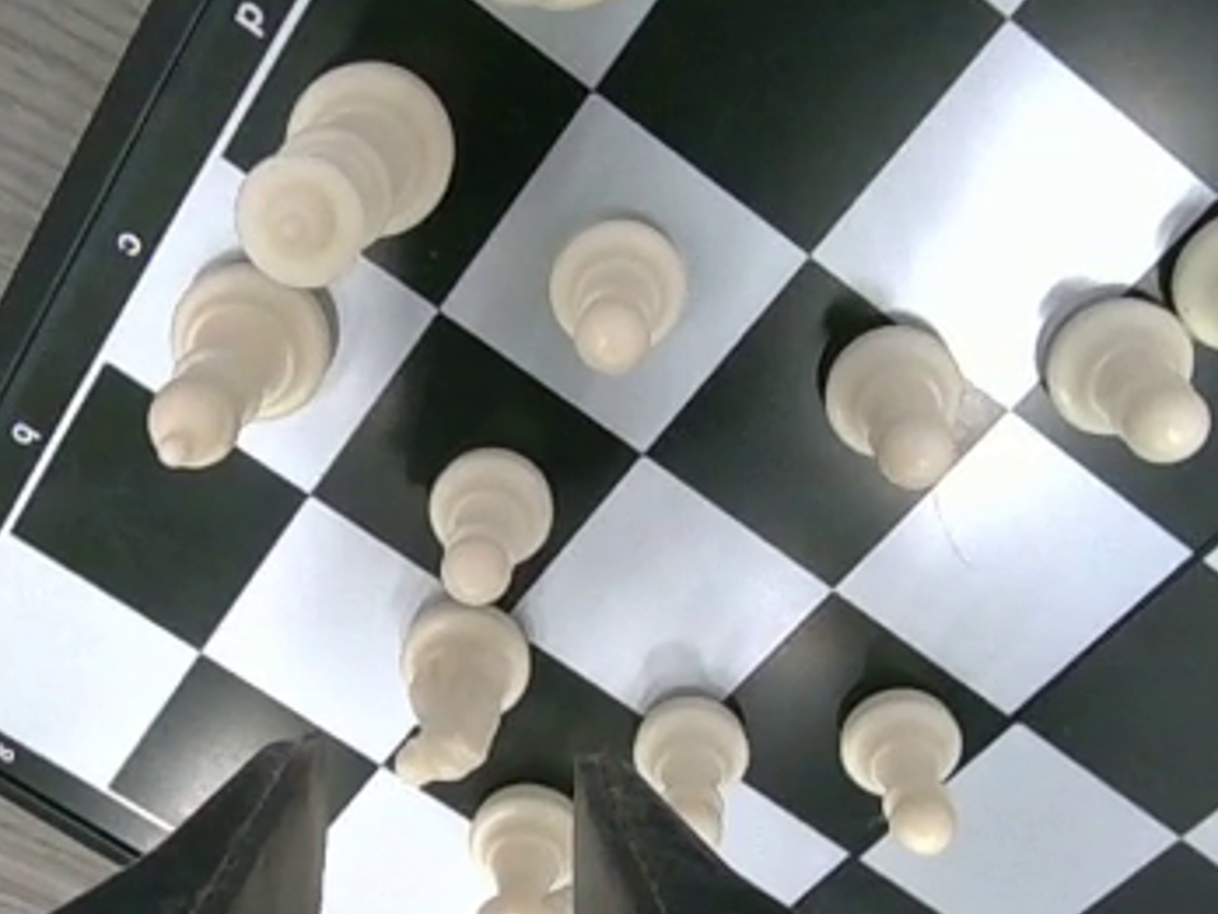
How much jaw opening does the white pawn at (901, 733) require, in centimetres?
1.3 cm
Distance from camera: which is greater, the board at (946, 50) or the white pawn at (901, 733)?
The white pawn
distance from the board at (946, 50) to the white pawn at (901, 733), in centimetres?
8.5 cm
